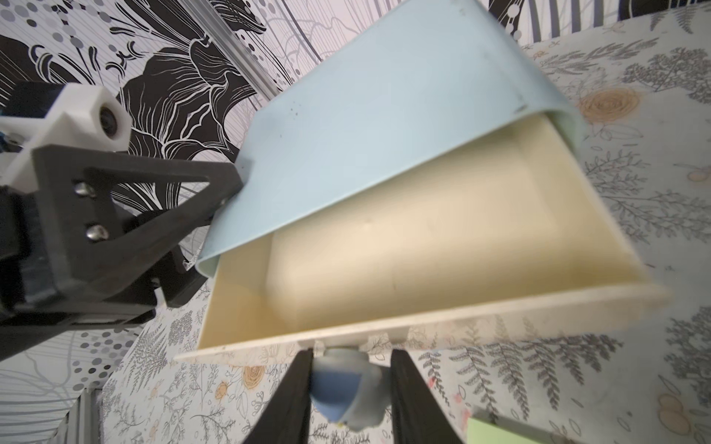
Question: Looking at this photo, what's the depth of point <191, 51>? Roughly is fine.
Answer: 54 cm

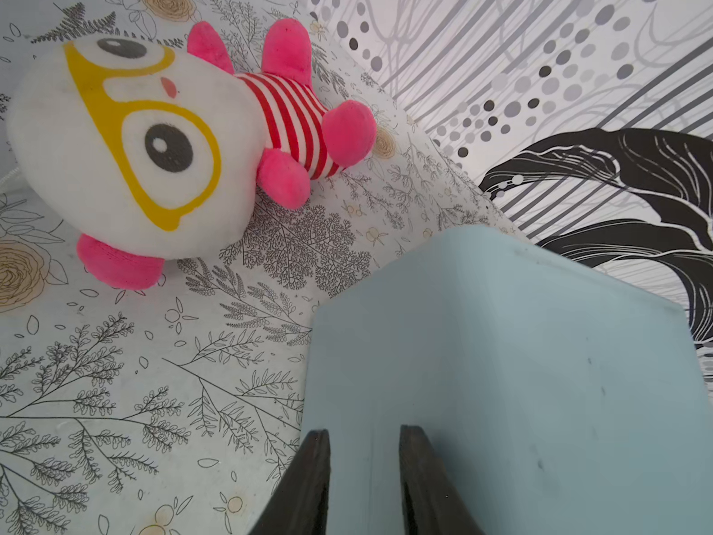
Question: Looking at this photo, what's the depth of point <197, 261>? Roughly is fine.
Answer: 22 cm

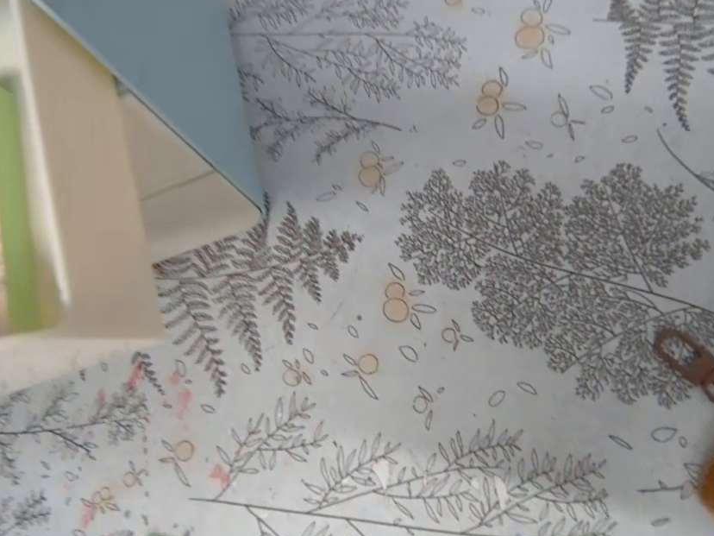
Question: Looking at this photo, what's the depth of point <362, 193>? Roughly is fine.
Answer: 26 cm

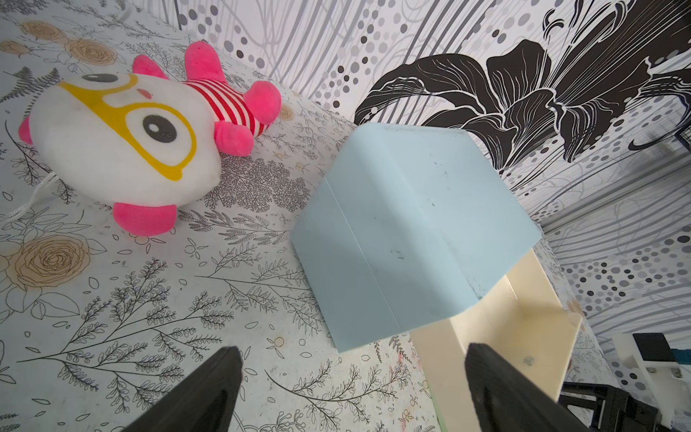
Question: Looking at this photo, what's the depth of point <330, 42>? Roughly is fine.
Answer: 38 cm

